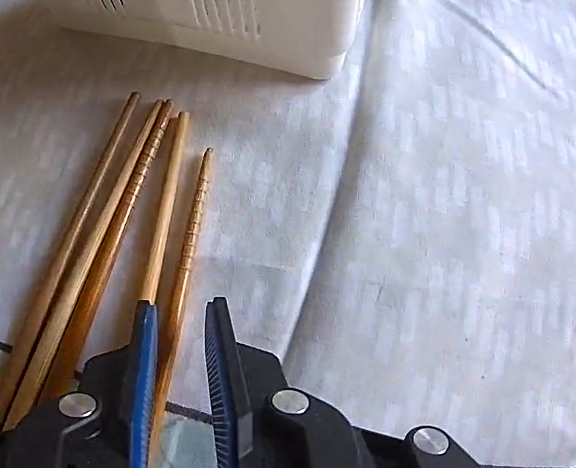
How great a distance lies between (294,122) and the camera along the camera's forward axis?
15.9 centimetres

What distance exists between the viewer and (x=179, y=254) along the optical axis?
14.4 centimetres

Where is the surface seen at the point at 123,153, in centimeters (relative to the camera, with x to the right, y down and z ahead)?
(-5.8, -2.9, 15.5)

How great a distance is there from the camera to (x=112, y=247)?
14.1 centimetres

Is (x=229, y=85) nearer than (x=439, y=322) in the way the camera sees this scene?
No

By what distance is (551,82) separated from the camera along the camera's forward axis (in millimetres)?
168

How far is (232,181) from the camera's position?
0.499ft

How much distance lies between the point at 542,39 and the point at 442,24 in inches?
2.07

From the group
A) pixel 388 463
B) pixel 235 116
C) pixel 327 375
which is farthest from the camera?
pixel 235 116

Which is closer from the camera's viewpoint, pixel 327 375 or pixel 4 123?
pixel 327 375

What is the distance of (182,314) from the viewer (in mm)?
137

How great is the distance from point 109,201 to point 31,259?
0.118 feet

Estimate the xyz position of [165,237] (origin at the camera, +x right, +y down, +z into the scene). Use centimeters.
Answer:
(-3.9, 0.1, 14.4)

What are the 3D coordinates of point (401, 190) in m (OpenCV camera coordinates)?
(0.039, -0.014, 0.152)

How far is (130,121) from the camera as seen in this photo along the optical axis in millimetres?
159

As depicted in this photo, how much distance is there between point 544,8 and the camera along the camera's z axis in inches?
7.19

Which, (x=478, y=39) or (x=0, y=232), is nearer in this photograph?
(x=0, y=232)

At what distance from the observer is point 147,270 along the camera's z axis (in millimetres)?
139

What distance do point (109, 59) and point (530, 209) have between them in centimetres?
17.5

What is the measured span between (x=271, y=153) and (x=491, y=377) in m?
0.105

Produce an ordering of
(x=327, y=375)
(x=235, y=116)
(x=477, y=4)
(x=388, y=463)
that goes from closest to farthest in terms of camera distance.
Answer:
(x=388, y=463), (x=327, y=375), (x=235, y=116), (x=477, y=4)

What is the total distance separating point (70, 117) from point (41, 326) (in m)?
0.082

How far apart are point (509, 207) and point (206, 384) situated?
4.62 inches
